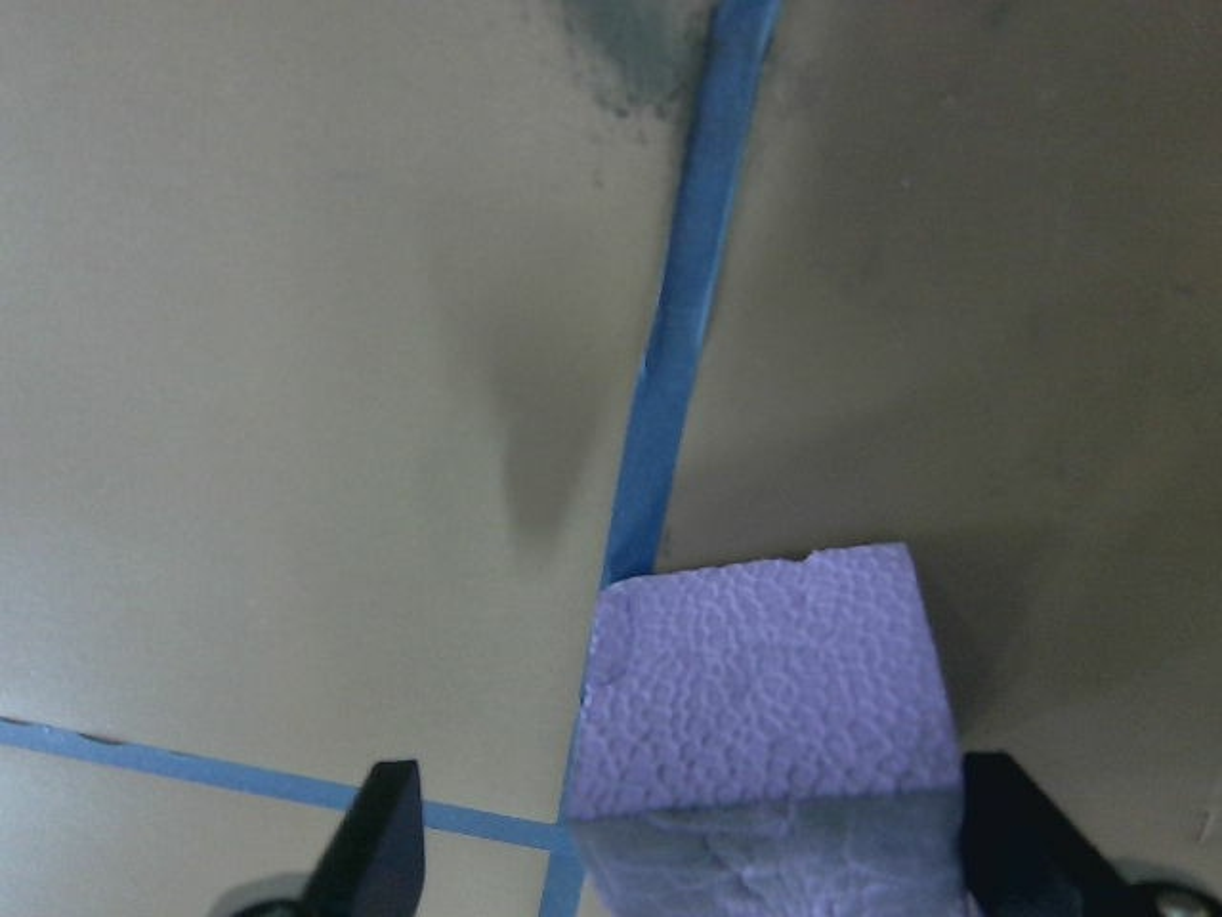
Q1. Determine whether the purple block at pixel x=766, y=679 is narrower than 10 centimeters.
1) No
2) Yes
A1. 2) Yes

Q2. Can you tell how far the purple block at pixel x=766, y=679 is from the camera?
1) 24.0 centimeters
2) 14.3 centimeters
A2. 2) 14.3 centimeters

